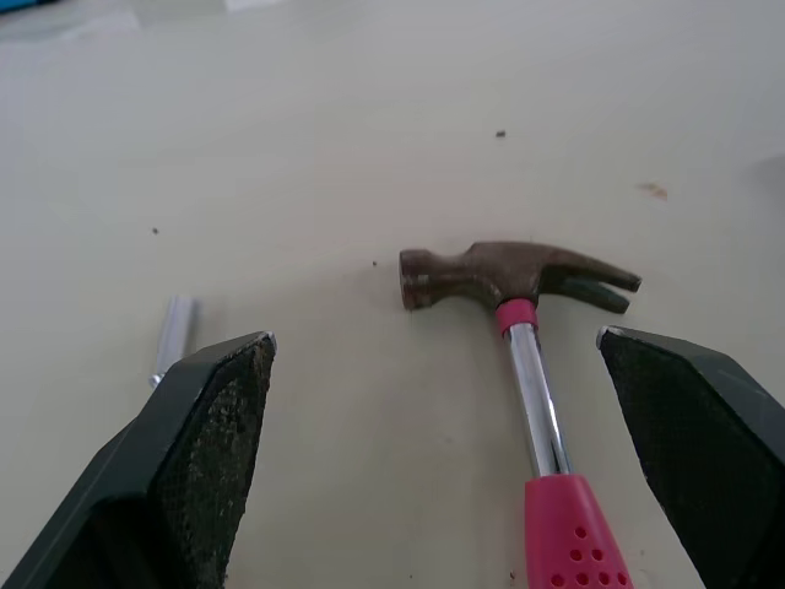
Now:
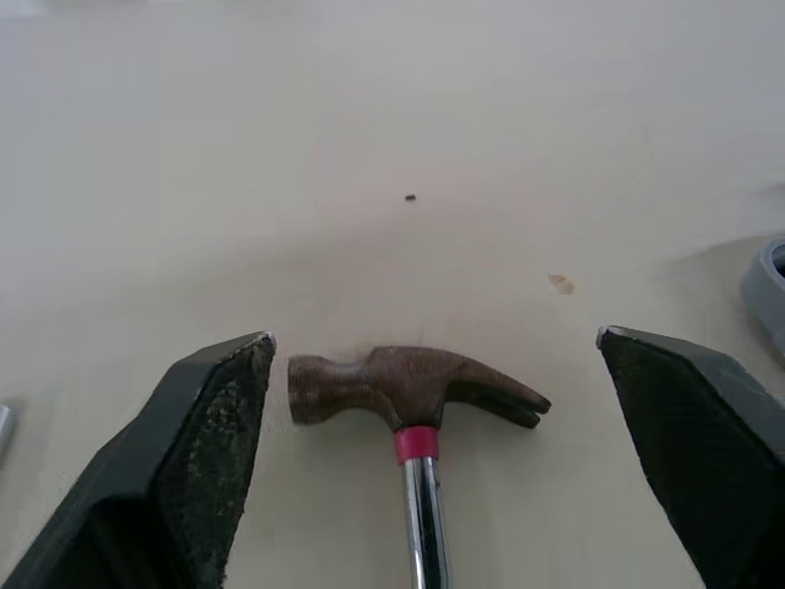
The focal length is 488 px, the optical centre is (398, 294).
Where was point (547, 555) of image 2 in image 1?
hidden
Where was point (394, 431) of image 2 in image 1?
[495, 308]
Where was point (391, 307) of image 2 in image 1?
[479, 222]
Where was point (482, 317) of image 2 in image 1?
[563, 226]
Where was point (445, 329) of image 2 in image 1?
[530, 237]
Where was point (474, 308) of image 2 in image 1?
[554, 220]
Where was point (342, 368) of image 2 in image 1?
[447, 258]
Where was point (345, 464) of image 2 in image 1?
[453, 338]
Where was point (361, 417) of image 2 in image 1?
[462, 304]
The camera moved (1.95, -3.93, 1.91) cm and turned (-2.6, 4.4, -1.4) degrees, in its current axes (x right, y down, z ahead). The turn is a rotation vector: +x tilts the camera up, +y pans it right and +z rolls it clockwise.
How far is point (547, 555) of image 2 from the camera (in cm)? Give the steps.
Match in image 1: hidden, so can't triangulate
Depth by eye ~ 11.8 cm
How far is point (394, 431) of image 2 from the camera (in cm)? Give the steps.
Match in image 1: (495, 308)
Lens distortion: small
Corrected for the turn = (495, 308) rotated by (2.6, -4.4, 1.4) degrees = (456, 288)
Shift in y = 288 - 431 = -143 px
Pixels from centre = 288 - 294 = -6 px
Depth = (focal length * move down - pixels from centre * move ahead) / shift = (488 * (-3.93) - (-6) * 1.91) / (-143) = (-1917.84 - (-11.46)) / (-143) = -1906.38 / (-143) = 13.3 cm
